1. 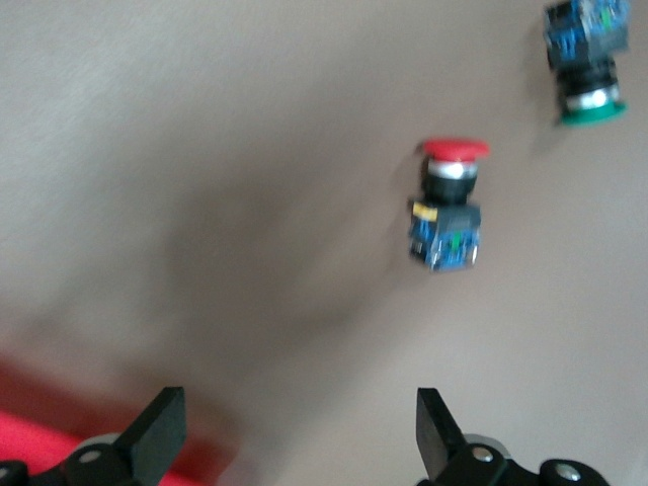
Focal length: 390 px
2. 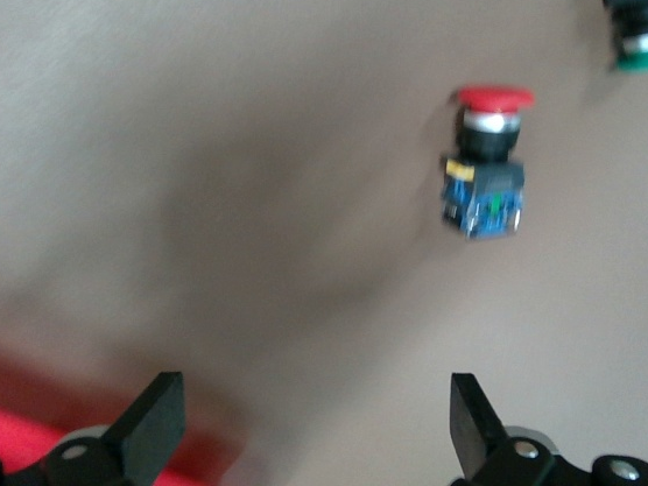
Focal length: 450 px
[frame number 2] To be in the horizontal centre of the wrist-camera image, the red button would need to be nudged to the left.
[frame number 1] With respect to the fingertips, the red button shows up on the right side of the frame.
